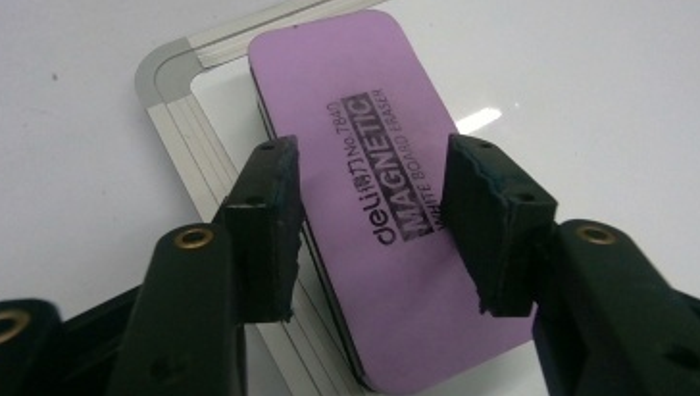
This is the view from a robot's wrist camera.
Q1. Can you tell how far the white whiteboard @ (616, 62) is from the camera?
A1. About 17.5 cm.

Q2. Which object, the surface at (2, 6) or the surface at (650, 277), has more distance to the camera?
A2. The surface at (2, 6).

Q3. Now find how far the surface at (587, 66) is from the white whiteboard @ (616, 62).
A3. About 1.4 cm.

Q4. Between the surface at (399, 389) and the surface at (587, 66), which is further from where the shot was taken?
A4. The surface at (587, 66).

